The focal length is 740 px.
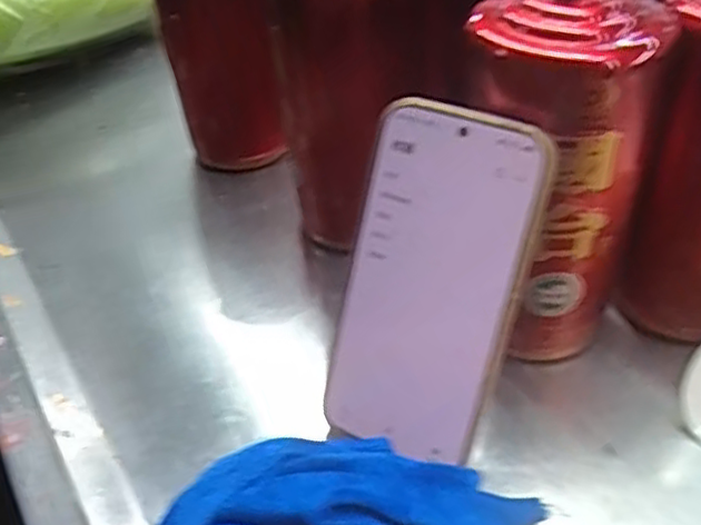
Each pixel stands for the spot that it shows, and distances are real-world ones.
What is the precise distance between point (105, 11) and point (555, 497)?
1.791 feet

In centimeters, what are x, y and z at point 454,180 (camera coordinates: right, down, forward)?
(4.2, -3.3, 30.0)

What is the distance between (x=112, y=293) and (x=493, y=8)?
28.0 centimetres

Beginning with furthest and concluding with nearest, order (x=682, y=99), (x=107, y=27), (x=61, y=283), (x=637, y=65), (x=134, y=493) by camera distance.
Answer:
1. (x=107, y=27)
2. (x=61, y=283)
3. (x=134, y=493)
4. (x=682, y=99)
5. (x=637, y=65)

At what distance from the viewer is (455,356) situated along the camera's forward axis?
0.32 metres

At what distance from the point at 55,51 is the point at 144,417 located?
0.40 m

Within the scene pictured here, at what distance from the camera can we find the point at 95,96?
65.7 centimetres

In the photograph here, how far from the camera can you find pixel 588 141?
28.2 centimetres

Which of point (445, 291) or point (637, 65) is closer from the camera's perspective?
point (637, 65)

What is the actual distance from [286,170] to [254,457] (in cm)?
26.3

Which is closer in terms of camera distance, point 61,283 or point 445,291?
point 445,291

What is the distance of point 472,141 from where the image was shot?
0.29m

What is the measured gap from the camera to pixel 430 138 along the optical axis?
0.986ft

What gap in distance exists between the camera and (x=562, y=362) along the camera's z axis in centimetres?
38.0

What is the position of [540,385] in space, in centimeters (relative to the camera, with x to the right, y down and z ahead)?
(9.5, 6.2, 36.9)

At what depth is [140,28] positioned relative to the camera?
673 millimetres

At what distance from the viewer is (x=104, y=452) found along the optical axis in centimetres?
36.1

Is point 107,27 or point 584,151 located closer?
point 584,151

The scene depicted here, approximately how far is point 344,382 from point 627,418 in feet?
0.45

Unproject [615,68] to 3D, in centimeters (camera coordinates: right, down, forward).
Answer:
(9.7, -7.1, 27.0)

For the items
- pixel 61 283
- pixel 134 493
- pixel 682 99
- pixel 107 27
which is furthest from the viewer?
pixel 107 27

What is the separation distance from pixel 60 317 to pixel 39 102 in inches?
11.30

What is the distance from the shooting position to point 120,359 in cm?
40.4
